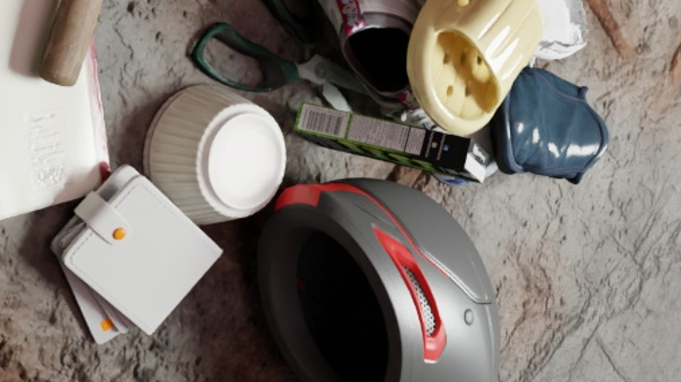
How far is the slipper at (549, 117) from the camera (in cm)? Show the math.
Opposite edges: (489, 126), (607, 126)
True span across the view: about 11.4 cm
Apparent span = 607 - 489 = 118 px
Focal length: about 1230 px
Depth = focal length * true span / apparent span = 1230 * 11.4 / 118 = 118.8 cm
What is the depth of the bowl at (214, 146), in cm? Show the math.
Opposite edges: (143, 154), (286, 154)
True span across the view: about 11.5 cm
Apparent span = 286 - 143 = 143 px
Depth = focal length * true span / apparent span = 1230 * 11.5 / 143 = 98.9 cm
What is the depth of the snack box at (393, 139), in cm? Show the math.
Opposite edges: (294, 120), (494, 165)
True span across the view: about 17.2 cm
Apparent span = sqrt((494 - 294)^2 + (165 - 120)^2) = 205 px
Depth = focal length * true span / apparent span = 1230 * 17.2 / 205 = 103.2 cm
